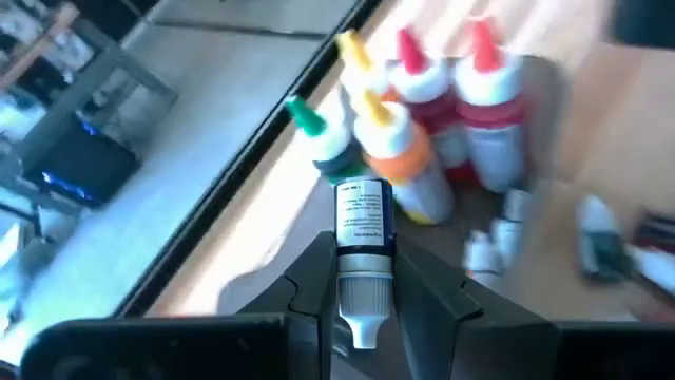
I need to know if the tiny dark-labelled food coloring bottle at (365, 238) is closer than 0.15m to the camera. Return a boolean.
True
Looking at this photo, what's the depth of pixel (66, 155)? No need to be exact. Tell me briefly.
The camera is 2.2m from pixel (66, 155).
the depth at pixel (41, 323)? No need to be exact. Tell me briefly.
Maybe 2.1m.
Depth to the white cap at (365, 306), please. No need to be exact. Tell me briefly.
Looks like 0.1m.
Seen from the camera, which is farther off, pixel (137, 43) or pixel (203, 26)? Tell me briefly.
Pixel (137, 43), I'd say.
